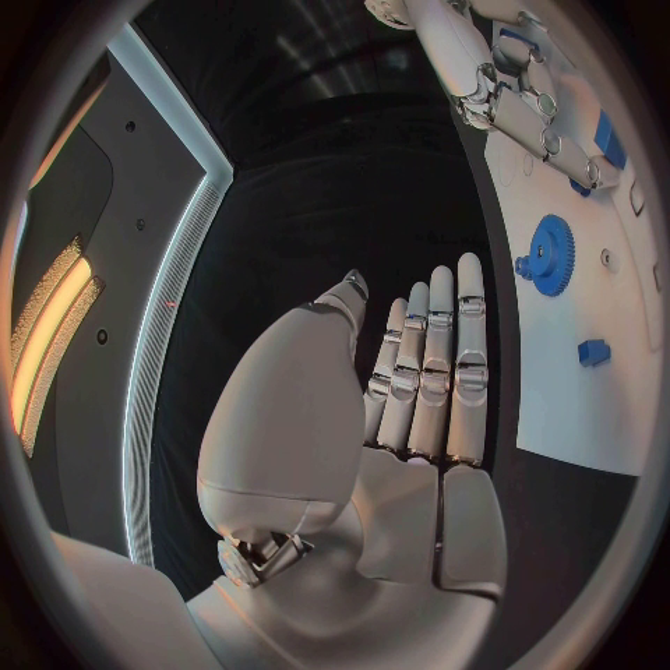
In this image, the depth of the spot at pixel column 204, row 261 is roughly 104.0cm.
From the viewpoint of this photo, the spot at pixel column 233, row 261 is 91.8cm away.
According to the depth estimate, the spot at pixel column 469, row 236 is 54.6cm from the camera.
